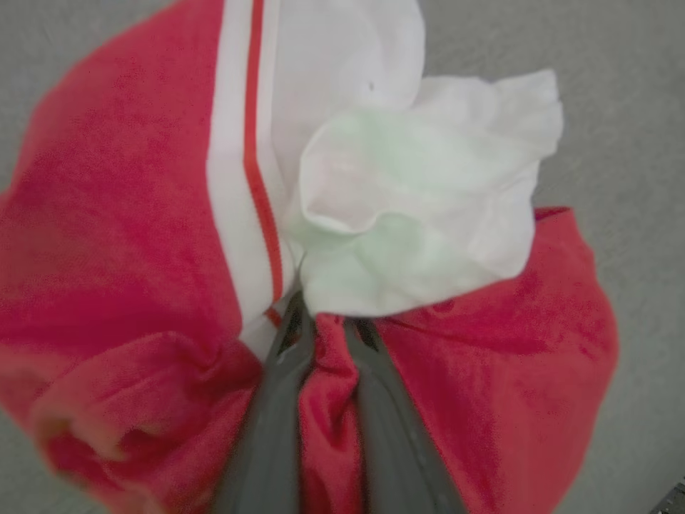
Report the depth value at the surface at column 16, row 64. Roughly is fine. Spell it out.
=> Fourteen centimetres.
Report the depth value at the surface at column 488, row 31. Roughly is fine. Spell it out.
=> Nineteen centimetres.
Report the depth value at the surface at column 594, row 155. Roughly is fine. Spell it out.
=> Nineteen centimetres.
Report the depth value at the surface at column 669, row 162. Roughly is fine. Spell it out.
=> Twenty-one centimetres.
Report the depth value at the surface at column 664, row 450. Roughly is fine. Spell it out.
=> Twenty centimetres.
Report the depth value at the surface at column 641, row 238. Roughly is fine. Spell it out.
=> Twenty centimetres.
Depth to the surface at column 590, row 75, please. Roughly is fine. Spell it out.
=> Twenty centimetres.
